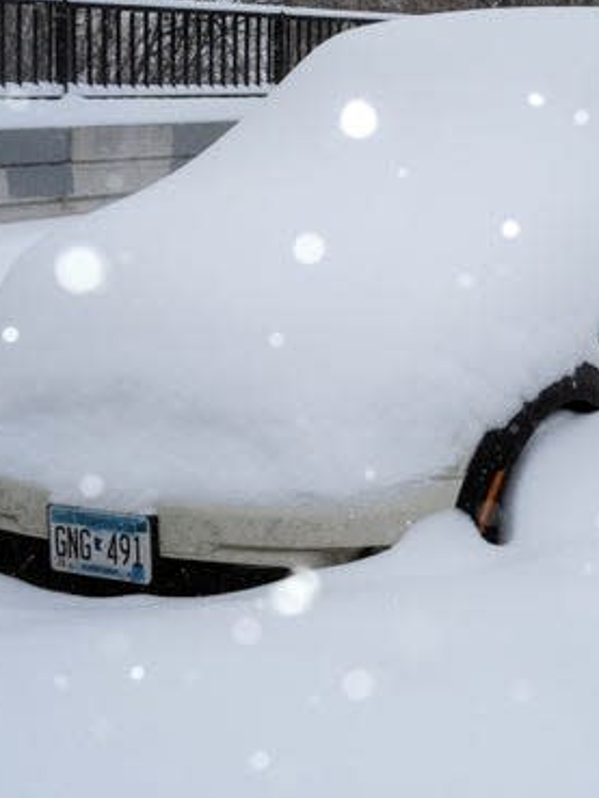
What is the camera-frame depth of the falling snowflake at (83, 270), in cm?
356.8
